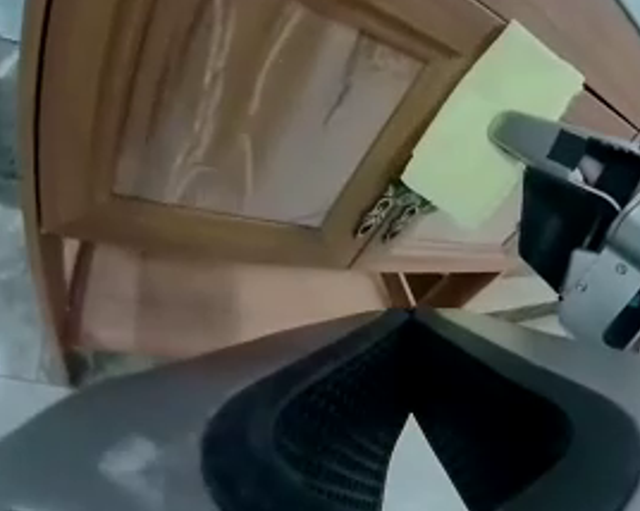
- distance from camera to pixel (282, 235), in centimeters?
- ~32.7 cm.
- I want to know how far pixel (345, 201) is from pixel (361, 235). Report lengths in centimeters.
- ~4.5 cm.
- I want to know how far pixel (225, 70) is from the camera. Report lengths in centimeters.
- ~19.6 cm.
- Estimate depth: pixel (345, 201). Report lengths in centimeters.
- ~30.7 cm.
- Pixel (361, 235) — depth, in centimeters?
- ~33.8 cm.
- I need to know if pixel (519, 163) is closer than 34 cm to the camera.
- Yes.
